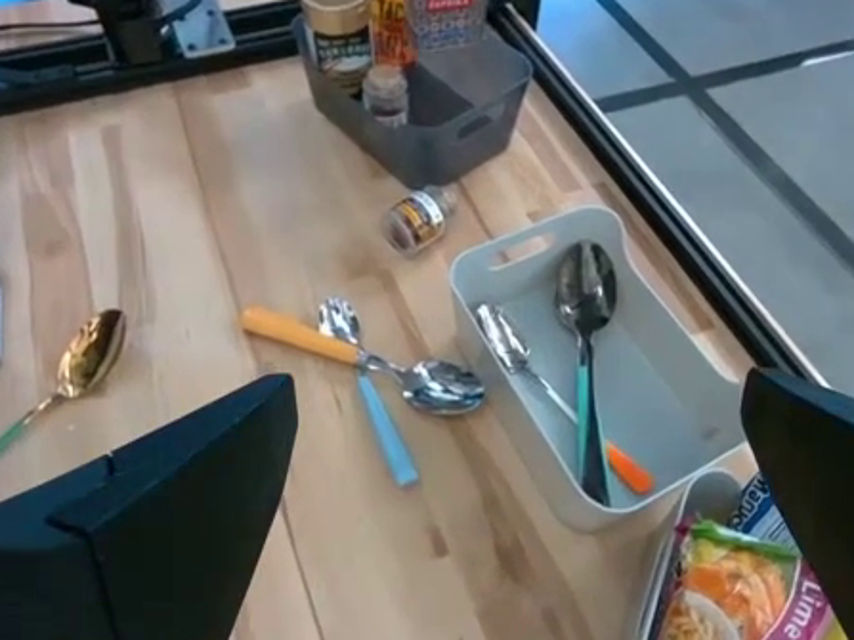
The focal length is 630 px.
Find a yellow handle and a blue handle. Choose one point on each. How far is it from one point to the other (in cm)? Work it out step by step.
Yellow handle: pixel (264, 323), depth ≈ 45.6 cm
Blue handle: pixel (392, 446), depth ≈ 41.1 cm
Difference across the image ≈ 12.7 cm
Depth difference = 45.6 − 41.1 = 4.5 cm
Straight-line distance = √(difference across the image² + depth difference²) = √(12.7² + 4.5²) = 13.5 cm
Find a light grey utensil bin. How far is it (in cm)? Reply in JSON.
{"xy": [663, 396], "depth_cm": 45.6}
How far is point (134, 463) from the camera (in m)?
0.072
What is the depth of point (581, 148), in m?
0.605
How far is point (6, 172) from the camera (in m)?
0.536
